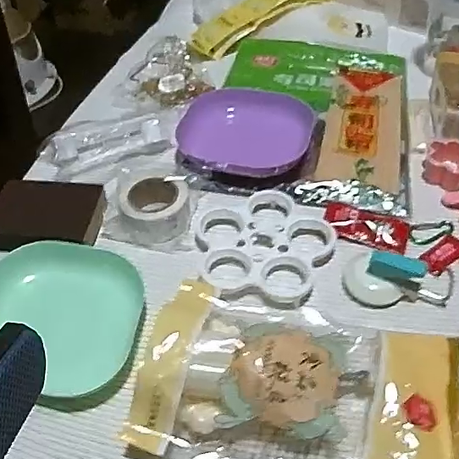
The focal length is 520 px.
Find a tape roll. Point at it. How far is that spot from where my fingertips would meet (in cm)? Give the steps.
Where the fingertips would meet: at (259, 315), depth ≈ 13.1 cm
Tape roll: at (154, 202), depth ≈ 45.1 cm
Ahead = object depth − fingertip depth = 45.1 − 13.1 = 32.0 cm
Right of the fingertips ≈ -9.2 cm
Down from the fingertips ≈ -1.4 cm
Total distance = √(ahead² + right² + down²) = √(32.0² + (-9.2)² + (-1.4)²) = 33.3 cm
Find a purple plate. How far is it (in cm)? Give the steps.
Position in the image: (257, 134)
Opposite edges: (180, 121), (309, 142)
Apparent span = √((309 − 180)² + (142 − 121)²) = 131 px
True span ≈ 13.1 cm
Depth = focal length × true span ÷ apparent span = 520 × 13.1 ÷ 131 = 52.0 cm
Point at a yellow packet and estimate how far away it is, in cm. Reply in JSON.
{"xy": [215, 38], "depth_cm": 67.3}
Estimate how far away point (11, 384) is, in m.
0.09
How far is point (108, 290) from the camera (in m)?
0.38
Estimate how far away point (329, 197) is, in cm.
46.1
